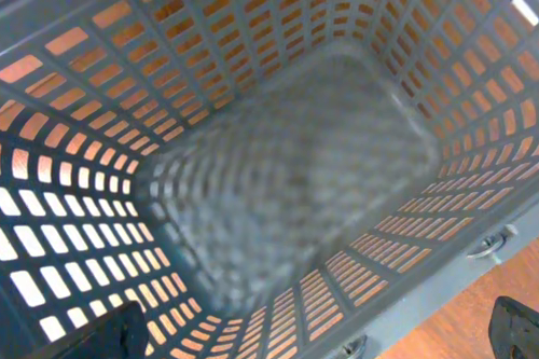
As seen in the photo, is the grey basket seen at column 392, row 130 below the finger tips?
no

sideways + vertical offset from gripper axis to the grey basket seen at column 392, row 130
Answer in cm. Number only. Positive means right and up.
9.4, -5.6

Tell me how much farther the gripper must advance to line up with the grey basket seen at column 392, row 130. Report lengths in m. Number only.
0.383

